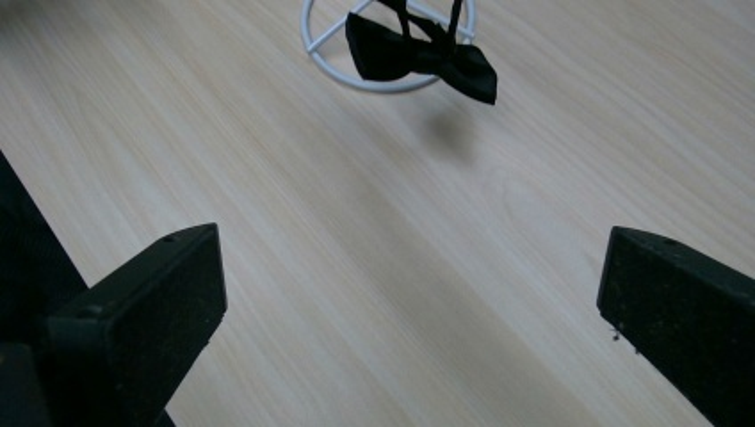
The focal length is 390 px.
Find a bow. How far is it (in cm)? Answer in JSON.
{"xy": [392, 56], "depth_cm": 21.8}
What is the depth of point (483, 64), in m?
0.225
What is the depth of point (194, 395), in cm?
22.9
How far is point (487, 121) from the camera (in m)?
0.275
